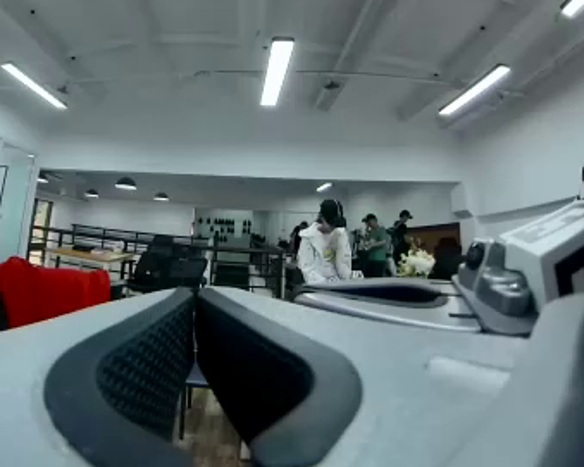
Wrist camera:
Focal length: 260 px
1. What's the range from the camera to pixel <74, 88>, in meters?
2.929 m or so.
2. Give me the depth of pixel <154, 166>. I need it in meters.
About 3.928 m.
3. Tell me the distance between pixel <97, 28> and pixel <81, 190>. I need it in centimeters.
Close to 344.5 cm.
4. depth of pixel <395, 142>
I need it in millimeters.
Looks like 4763 mm.
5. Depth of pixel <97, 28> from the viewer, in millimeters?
Looks like 1990 mm.
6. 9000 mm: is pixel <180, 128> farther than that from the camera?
No.
